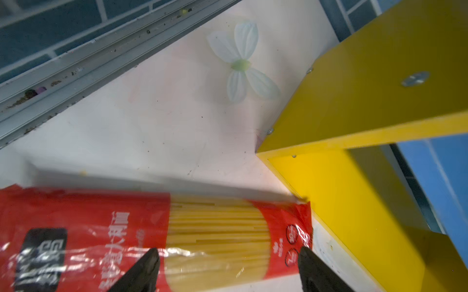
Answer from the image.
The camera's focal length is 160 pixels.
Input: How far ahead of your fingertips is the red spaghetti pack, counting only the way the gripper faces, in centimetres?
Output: 1.9 cm
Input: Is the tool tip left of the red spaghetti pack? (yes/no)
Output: no
